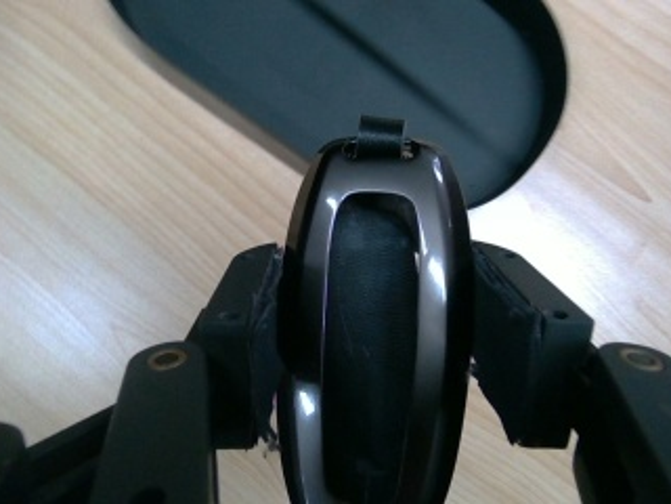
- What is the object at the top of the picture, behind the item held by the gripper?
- It is a dark, shallow tray with rounded ends.
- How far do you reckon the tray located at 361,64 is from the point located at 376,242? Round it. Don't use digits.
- Twenty-four centimetres
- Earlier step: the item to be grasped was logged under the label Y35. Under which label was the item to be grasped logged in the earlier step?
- Label Y35
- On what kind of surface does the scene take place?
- The scene takes place on a light-coloured surface with a wood-grain pattern.
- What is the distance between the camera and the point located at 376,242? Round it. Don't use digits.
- Eight centimetres
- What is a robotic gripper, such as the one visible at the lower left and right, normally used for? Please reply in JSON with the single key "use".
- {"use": "grasping and holding objects"}
